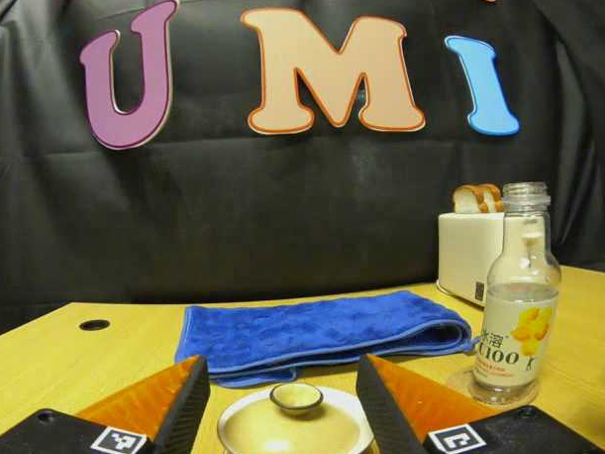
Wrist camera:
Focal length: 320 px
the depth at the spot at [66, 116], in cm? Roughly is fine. 50 centimeters.
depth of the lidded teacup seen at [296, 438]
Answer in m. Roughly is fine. 0.12 meters.
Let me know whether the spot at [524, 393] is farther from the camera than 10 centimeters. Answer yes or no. Yes.
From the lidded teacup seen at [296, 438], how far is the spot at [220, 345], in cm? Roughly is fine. 23 centimeters.
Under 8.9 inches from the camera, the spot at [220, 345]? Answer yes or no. No.
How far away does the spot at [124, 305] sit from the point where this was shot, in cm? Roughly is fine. 56 centimeters.
